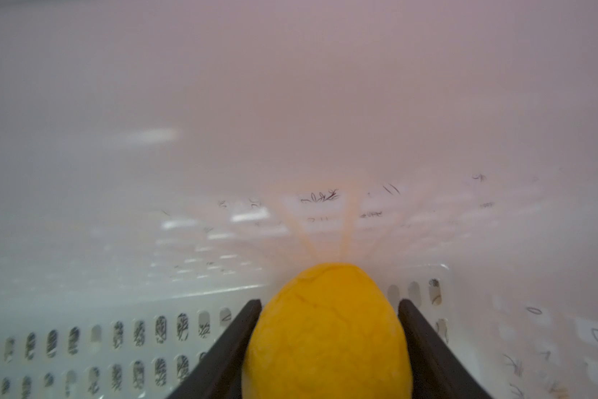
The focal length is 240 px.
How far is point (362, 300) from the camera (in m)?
0.069
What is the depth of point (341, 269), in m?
0.078
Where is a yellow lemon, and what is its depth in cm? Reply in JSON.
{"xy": [298, 352], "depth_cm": 6.1}
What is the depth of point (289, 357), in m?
0.061
